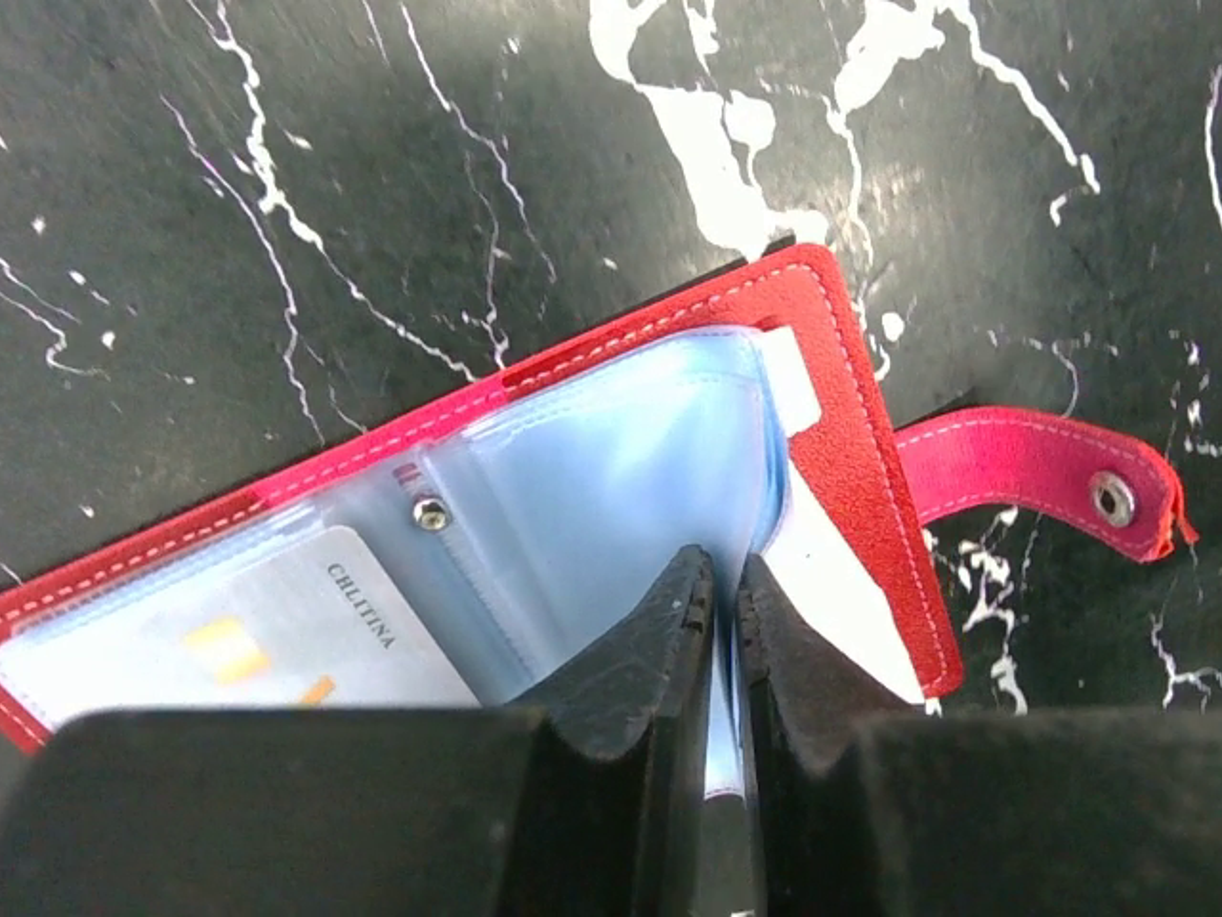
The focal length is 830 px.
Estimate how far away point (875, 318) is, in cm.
14.6
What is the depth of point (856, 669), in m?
0.090
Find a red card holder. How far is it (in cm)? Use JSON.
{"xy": [785, 291], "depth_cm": 13.9}
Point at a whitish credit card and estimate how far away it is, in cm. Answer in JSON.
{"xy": [294, 631], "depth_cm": 14.1}
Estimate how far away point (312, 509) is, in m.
0.136
